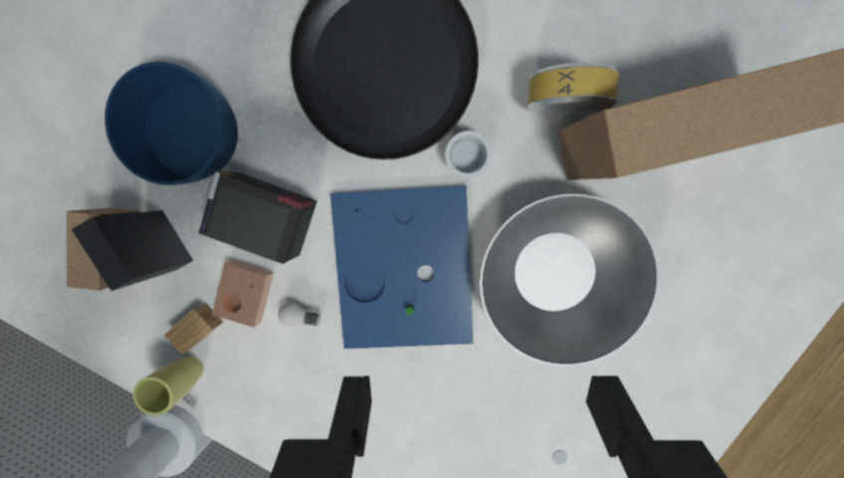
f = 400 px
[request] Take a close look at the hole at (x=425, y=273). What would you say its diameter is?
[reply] 20 mm
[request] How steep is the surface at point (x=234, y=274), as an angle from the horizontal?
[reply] 0°
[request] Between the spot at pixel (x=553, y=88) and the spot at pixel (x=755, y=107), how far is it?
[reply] 157 mm
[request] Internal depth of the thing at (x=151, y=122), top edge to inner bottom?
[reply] 47 mm
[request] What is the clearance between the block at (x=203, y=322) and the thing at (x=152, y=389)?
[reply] 10 mm
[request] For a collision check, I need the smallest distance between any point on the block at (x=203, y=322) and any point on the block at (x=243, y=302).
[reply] 8 mm
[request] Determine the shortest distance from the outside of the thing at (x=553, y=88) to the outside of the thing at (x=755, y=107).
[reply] 6 mm
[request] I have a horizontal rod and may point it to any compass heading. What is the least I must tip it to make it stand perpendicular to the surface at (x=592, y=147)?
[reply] 0°
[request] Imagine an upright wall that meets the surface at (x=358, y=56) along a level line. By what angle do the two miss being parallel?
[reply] 90°
